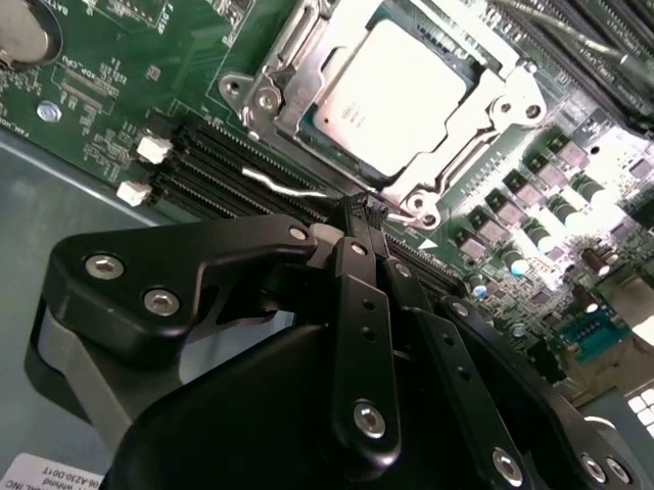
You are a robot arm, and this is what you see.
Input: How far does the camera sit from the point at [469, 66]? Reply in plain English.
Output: Relative to the camera, the point at [469, 66] sits at a depth of 13.6 centimeters.
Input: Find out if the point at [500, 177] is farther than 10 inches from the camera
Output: no
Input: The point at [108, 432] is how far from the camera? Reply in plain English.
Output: The point at [108, 432] is at a depth of 6.7 centimeters.
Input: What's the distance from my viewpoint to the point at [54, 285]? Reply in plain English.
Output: In this image, the depth of the point at [54, 285] is roughly 7.0 centimeters.
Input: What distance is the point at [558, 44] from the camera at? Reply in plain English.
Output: From where the picture was taken, the point at [558, 44] is about 13.4 centimeters away.
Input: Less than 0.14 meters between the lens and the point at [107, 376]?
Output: yes
